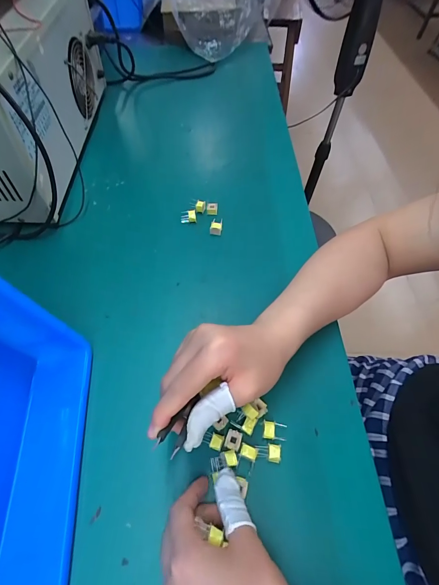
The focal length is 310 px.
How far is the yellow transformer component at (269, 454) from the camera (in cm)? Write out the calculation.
Endpoints: (255, 448), (281, 448)
Physical span ≈ 2.5 cm
Span in the image = 281 - 255 = 26 px
Distance from the camera = focal length · physical span / span in the image = 310 · 2.5 / 26 = 29.8 cm
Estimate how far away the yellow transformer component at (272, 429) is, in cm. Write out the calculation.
Endpoints: (263, 427), (286, 427)
Physical span ≈ 2.3 cm
Span in the image = 286 - 263 = 23 px
Distance from the camera = focal length · physical span / span in the image = 310 · 2.3 / 23 = 31.0 cm
